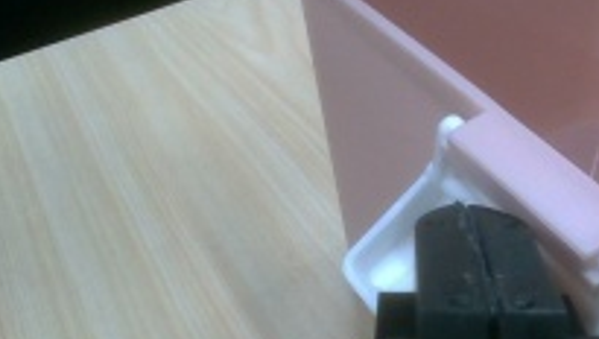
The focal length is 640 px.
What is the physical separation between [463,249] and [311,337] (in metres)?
0.152

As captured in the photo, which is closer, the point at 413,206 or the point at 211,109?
the point at 413,206

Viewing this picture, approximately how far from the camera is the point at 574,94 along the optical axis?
0.273m

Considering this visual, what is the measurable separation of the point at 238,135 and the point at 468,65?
0.121 meters

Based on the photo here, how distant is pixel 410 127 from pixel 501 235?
0.044 metres

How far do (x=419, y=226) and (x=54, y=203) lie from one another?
0.237 m

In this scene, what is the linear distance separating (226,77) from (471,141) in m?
0.256

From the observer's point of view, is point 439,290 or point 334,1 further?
point 334,1

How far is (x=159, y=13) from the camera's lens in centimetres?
39.7

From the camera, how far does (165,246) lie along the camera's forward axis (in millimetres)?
264

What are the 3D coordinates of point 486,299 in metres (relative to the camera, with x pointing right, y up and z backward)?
(0.022, -0.015, -0.072)

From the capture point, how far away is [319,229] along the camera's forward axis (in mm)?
258

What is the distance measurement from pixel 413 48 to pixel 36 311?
7.97 inches

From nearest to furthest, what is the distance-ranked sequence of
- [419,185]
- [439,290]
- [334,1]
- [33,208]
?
1. [439,290]
2. [419,185]
3. [334,1]
4. [33,208]

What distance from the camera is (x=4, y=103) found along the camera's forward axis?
35.0 cm

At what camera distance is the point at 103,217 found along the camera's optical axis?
282 millimetres

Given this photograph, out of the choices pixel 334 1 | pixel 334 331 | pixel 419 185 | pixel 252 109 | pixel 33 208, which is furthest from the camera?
pixel 252 109

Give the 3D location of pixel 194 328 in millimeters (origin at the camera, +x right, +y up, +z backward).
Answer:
(-37, -58, -234)

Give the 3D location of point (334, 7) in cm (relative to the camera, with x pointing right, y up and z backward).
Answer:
(0.8, 3.3, -13.3)

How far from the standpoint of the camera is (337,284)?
23.7 centimetres

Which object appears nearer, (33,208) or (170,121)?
(33,208)

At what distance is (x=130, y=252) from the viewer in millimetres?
265

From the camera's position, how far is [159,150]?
308mm
